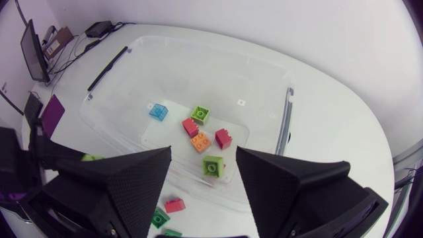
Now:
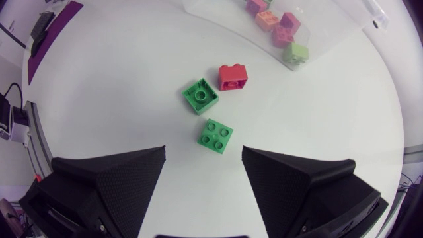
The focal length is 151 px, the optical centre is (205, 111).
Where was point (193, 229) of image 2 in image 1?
out of view
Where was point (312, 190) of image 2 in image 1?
on the gripper
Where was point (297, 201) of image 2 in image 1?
on the gripper
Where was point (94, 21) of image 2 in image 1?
[77, 138]
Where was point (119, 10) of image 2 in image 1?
[94, 133]
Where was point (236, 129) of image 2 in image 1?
[186, 233]
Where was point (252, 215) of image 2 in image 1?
out of view
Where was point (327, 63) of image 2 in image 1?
hidden
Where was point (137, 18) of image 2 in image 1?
[108, 147]
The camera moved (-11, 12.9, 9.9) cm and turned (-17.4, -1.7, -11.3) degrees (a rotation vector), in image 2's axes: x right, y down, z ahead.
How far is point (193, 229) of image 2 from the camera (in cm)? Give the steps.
Same point in image 1: out of view, so can't triangulate
Estimated depth ≈ 15.9 cm
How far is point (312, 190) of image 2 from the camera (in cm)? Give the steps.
Same point in image 1: it moves with the camera, so can't triangulate
Estimated depth ≈ 3.9 cm
